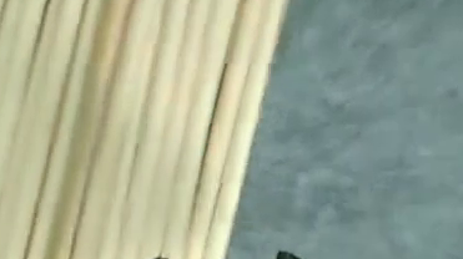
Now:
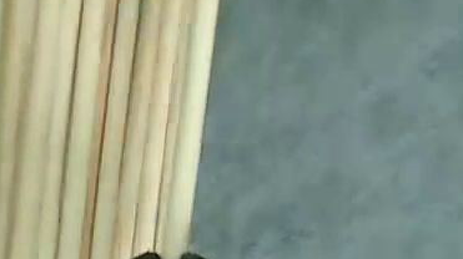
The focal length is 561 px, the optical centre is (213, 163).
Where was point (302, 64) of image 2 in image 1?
[379, 47]
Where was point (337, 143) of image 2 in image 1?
[405, 129]
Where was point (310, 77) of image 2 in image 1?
[385, 61]
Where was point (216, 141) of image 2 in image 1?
[287, 117]
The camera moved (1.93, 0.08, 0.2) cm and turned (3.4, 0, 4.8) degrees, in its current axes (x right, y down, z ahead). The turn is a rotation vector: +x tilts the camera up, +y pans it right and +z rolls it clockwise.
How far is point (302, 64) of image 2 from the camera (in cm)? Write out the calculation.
Same point in image 1: (379, 47)
Lens distortion: small
Corrected for the turn = (379, 47) rotated by (-3.4, 0, -4.8) degrees = (368, 68)
Shift in x = 368 - 302 = 66 px
Pixels from centre = 368 - 213 = 155 px
Depth = (focal length * move right - pixels from centre * move ahead) / shift = (561 * 1.93 - 155 * 0.2) / 66 = (1082.73 - 31) / 66 = 1051.73 / 66 = 15.9 cm
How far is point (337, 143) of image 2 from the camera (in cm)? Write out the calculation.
Same point in image 1: (405, 129)
Lens distortion: small
Corrected for the turn = (405, 129) rotated by (-3.4, 0, -4.8) degrees = (402, 146)
Shift in x = 402 - 337 = 65 px
Pixels from centre = 402 - 213 = 189 px
Depth = (focal length * move right - pixels from centre * move ahead) / shift = (561 * 1.93 - 189 * 0.2) / 65 = (1082.73 - 37.8) / 65 = 1044.93 / 65 = 16.1 cm
